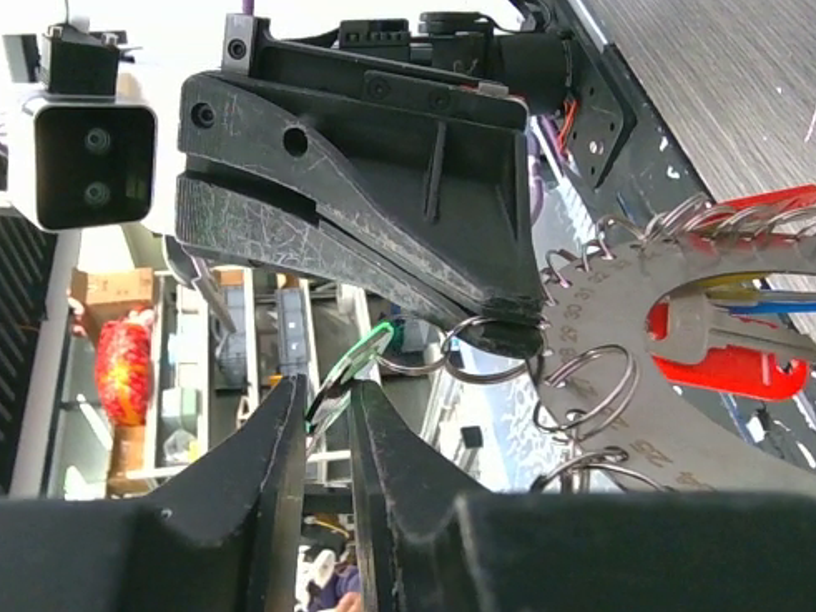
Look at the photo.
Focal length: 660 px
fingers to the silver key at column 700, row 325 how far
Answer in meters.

0.102

